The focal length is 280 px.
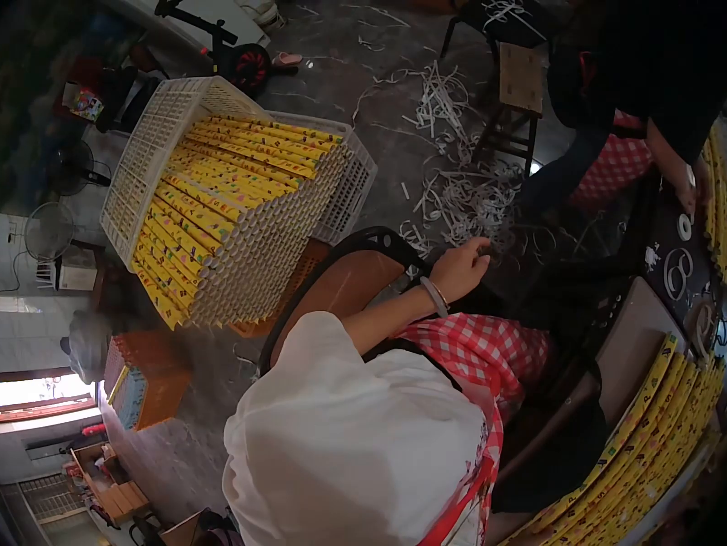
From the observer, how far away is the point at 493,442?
8.59 inches

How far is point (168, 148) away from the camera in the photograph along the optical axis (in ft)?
1.93

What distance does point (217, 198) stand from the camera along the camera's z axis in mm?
622

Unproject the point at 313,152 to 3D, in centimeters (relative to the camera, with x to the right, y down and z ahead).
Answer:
(-14.3, -36.0, 76.8)

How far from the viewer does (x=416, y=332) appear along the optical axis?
1.479 ft

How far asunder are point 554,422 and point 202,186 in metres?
1.01

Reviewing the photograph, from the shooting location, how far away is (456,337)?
0.44 metres

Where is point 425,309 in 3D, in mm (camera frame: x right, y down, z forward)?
(81, 47, 358)

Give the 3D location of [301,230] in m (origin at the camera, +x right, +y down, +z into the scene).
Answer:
(-0.199, -0.138, 0.882)

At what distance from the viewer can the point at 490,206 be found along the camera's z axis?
44.67 inches

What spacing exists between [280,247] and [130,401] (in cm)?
155.6

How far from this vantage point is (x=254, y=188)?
0.71m

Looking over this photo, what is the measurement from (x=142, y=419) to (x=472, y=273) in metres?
2.21

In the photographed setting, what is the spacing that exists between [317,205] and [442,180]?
2.088 feet

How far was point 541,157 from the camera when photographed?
3.671 feet

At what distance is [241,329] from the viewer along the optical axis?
3.292 feet

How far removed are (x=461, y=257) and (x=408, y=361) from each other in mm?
159
